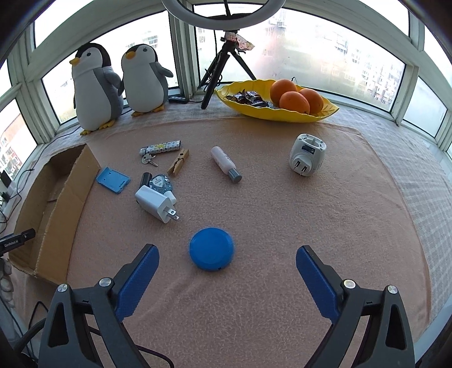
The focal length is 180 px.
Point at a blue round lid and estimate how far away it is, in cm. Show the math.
Location: (211, 249)
Endpoints: (189, 249), (234, 249)
Apparent size = 234 - 189 = 45 px
Actual size ≈ 4.9 cm
Distance = focal length * actual size / apparent size = 180 * 4.9 / 45 = 19.6 cm
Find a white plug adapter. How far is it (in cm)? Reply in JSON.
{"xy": [156, 203], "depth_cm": 19.4}
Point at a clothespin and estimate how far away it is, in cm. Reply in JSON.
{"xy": [173, 170], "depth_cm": 26.5}
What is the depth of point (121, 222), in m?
0.219
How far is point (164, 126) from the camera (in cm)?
36.4
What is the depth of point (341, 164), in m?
0.275
